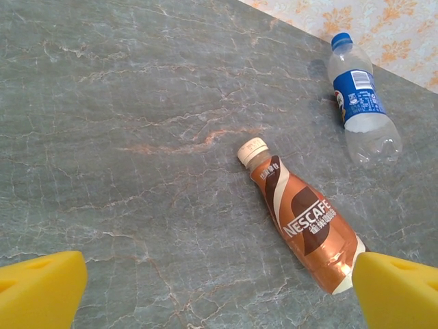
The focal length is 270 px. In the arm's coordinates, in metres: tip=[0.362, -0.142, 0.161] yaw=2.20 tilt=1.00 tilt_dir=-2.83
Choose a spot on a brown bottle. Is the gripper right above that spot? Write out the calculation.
Brown bottle: pixel (301, 219)
Spot straight below the gripper: (140, 285)
Offset right in the image ≈ 0.128 m
Offset up in the image ≈ 0.055 m
Image right, in the arm's axes = (cos(yaw), sin(yaw)) = (cos(2.20), sin(2.20)) = (-0.589, 0.808)
Image up, in the arm's axes = (-sin(yaw), cos(yaw)) = (-0.808, -0.589)
Move = offset right · image right + offset up · image up = 0.128 · (-0.589, 0.808) + 0.055 · (-0.808, -0.589) = (-0.120, 0.071) m
Target = tip + move = (0.362, -0.142) + (-0.120, 0.071) = (0.242, -0.071) m
Distance to move = √((-0.120)² + 0.071²) = 0.139 m
Lined up (within 0.02 m)? 0.139 ≥ 0.02, so no
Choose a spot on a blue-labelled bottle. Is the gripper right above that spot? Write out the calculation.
Blue-labelled bottle: pixel (359, 103)
Spot straight below the gripper: (140, 285)
Offset right in the image ≈ 0.257 m
Offset up in the image ≈ 0.231 m
Image right, in the arm's axes = (cos(yaw), sin(yaw)) = (cos(2.20), sin(2.20)) = (-0.589, 0.808)
Image up, in the arm's axes = (-sin(yaw), cos(yaw)) = (-0.808, -0.589)
Move = offset right · image right + offset up · image up = 0.257 · (-0.589, 0.808) + 0.231 · (-0.808, -0.589) = (-0.338, 0.072) m
Target = tip + move = (0.362, -0.142) + (-0.338, 0.072) = (0.024, -0.070) m
Distance to move = √((-0.338)² + 0.072²) = 0.346 m
Lined up (within 0.02 m)? 0.346 ≥ 0.02, so no
